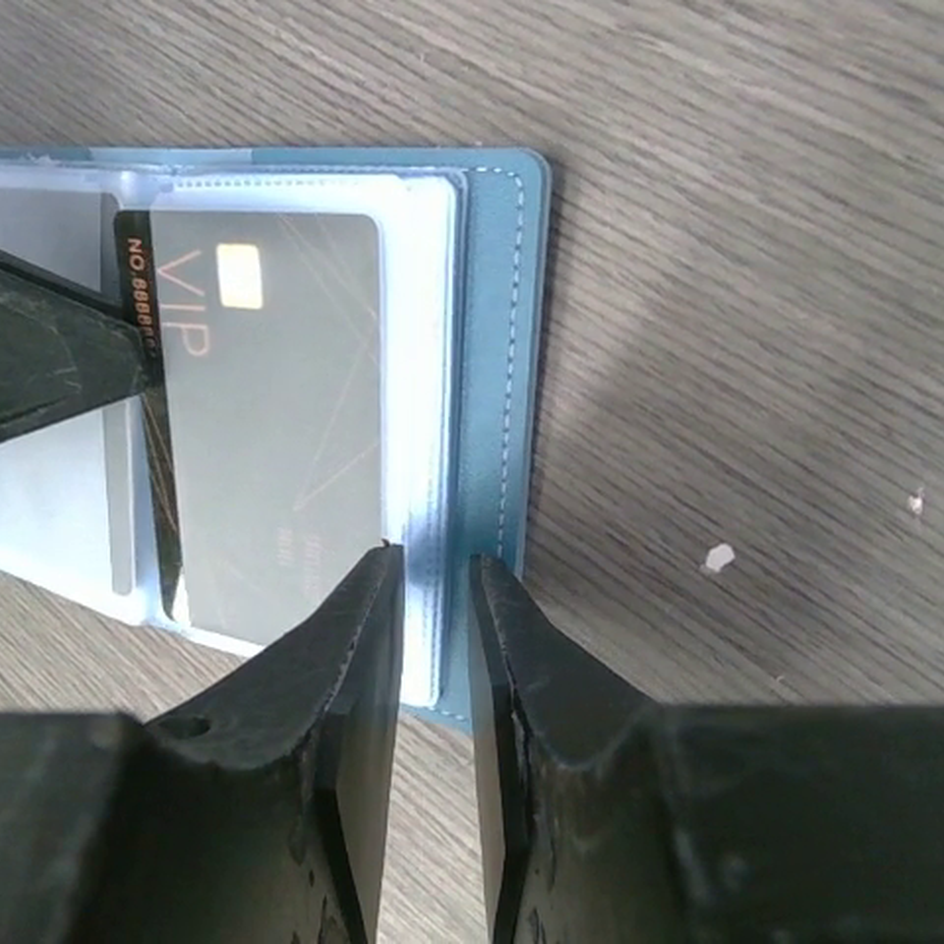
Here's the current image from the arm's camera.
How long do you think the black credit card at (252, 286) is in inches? 3.3
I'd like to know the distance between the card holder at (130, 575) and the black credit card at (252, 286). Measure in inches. 2.8
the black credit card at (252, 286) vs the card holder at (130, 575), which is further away card holder
